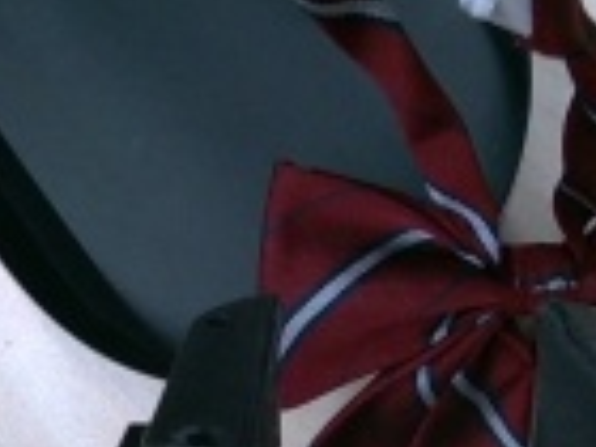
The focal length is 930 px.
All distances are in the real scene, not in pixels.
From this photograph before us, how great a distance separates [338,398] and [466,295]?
6.5 centimetres

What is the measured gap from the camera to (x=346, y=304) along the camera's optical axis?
209 mm

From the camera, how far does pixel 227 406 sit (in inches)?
3.05

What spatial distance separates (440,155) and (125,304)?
0.377 feet

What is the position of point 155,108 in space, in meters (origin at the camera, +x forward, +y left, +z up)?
(0.278, 0.042, 0.033)

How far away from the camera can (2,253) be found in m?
0.27

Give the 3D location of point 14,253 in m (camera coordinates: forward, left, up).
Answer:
(0.271, 0.082, -0.009)

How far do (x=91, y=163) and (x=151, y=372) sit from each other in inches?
2.57

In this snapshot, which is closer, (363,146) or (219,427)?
(219,427)

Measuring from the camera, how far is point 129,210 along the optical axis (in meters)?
0.28

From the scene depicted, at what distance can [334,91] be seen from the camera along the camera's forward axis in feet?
0.88

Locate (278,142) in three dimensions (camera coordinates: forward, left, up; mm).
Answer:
(270, 5, 23)

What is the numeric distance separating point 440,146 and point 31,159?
13.8 cm

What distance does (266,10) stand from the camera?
27.5 centimetres

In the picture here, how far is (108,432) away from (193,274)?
0.05 meters

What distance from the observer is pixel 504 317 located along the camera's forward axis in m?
0.22

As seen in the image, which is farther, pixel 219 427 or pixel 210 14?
pixel 210 14

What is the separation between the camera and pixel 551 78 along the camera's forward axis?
259 millimetres

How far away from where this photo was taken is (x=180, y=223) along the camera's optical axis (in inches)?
10.73

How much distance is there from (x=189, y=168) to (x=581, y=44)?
0.502 ft
